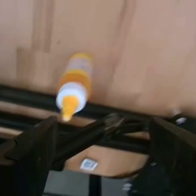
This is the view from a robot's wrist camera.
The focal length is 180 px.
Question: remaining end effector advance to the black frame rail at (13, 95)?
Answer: 157 mm.

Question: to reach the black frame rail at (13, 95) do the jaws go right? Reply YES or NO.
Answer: NO.

